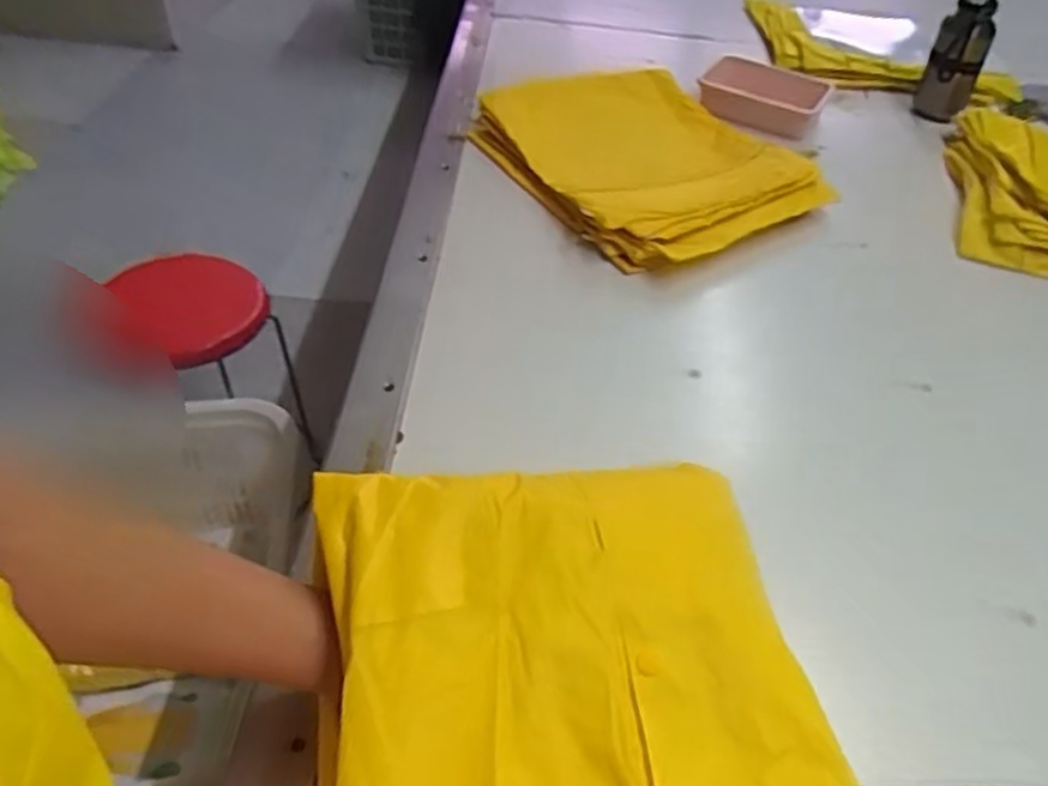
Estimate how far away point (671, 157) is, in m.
0.969
